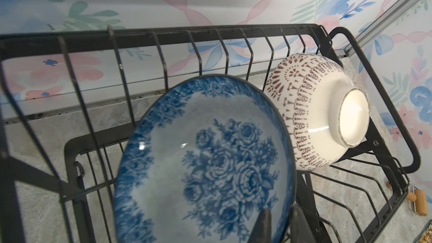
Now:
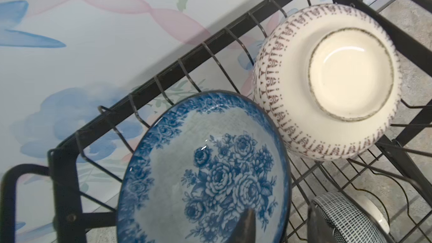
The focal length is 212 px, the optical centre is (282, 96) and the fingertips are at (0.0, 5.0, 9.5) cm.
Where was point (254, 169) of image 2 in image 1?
[256, 159]
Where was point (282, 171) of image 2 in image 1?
[287, 168]
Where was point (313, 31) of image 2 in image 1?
[338, 79]
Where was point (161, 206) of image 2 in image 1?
[159, 186]
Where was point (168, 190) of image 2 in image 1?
[168, 170]
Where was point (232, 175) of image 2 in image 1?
[233, 162]
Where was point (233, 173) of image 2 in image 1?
[235, 160]
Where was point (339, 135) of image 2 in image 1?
[330, 153]
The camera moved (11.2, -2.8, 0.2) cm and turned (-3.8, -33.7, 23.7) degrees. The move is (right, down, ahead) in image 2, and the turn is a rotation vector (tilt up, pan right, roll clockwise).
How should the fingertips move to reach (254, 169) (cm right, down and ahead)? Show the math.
In image 1: (256, 159)
Lens distortion: small
With the camera's turn undone = (256, 159) rotated by (3.8, 33.7, -23.7) degrees = (414, 129)
Disparity in x = 414 - 254 = 160 px
Pixels from centre = 414 - 282 = 132 px
Depth = (focal length * move right - pixels from centre * move ahead) / disparity = (212 * 11.2 - 132 * 0.2) / 160 = (2374.4 - 26.4) / 160 = 2348 / 160 = 14.7 cm
Right of the camera ~ -1.9 cm
Down from the camera ~ 4.7 cm
From the fingertips = (right, down, depth) - fingertips = (-1.9, 4.7, 14.7) - (0.0, 5.0, 9.5) = (-1.9, -0.3, 5.2) cm
Between the fingers? no
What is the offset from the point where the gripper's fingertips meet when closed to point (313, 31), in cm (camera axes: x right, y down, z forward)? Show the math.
In image 1: (338, 79)
Lens distortion: small
With the camera's turn undone = (338, 79) rotated by (3.8, 33.7, -23.7) degrees = (494, -10)
Disparity in x = 494 - 313 = 181 px
Pixels from centre = 494 - 282 = 212 px
Depth = (focal length * move right - pixels from centre * move ahead) / disparity = (212 * 11.2 - 212 * 0.2) / 181 = (2374.4 - 42.4) / 181 = 2332 / 181 = 12.9 cm
Right of the camera ~ 1.9 cm
Down from the camera ~ -3.7 cm
From the fingertips = (right, down, depth) - fingertips = (1.9, -3.7, 12.9) - (0.0, 5.0, 9.5) = (1.9, -8.7, 3.4) cm
Between the fingers? no
